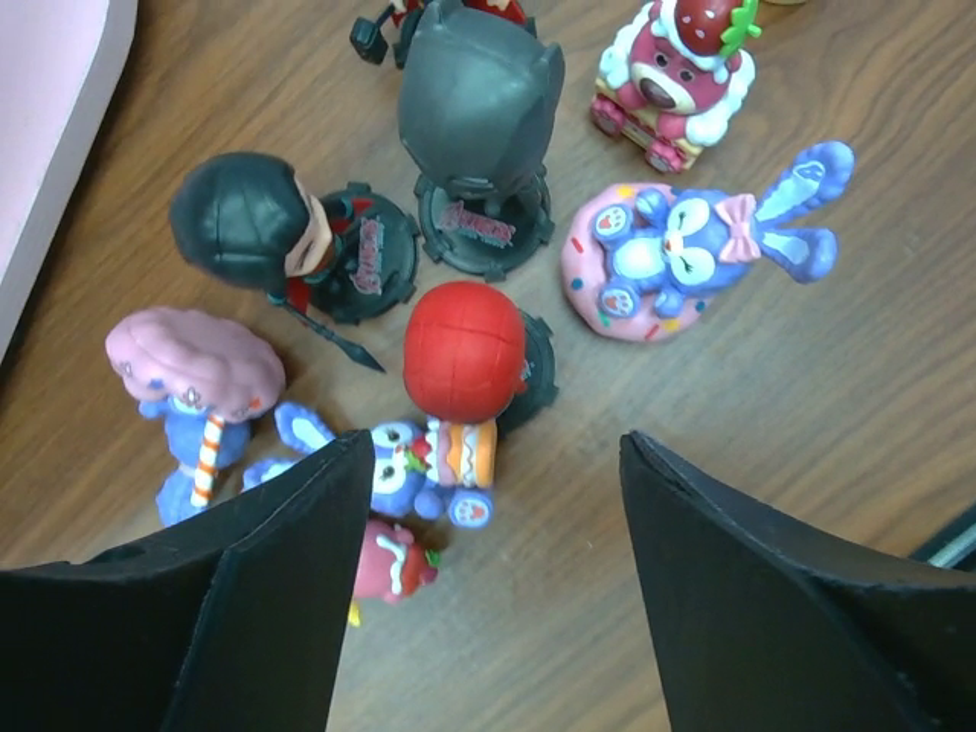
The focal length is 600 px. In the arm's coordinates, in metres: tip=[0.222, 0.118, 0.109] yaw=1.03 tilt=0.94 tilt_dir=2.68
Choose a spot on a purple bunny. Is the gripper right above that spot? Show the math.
Purple bunny: at (693, 244)
Going straight down, the gripper lands at: (523, 432)
Offset right in the image ≈ 0.060 m
Offset up in the image ≈ 0.064 m
Image right, in the arm's axes = (cos(yaw), sin(yaw)) = (cos(1.03), sin(1.03)) = (0.515, 0.857)
Image up, in the arm's axes = (-sin(yaw), cos(yaw)) = (-0.857, 0.515)
Move = offset right × image right + offset up × image up = 0.060 × (0.515, 0.857) + 0.064 × (-0.857, 0.515) = (-0.024, 0.084) m
Goal = tip + move = (0.222, 0.118) + (-0.024, 0.084) = (0.198, 0.202) m
Length of the move = √((-0.024)² + 0.084²) = 0.087 m
Lined up (within 0.02 m)? 0.087 ≥ 0.02, so no
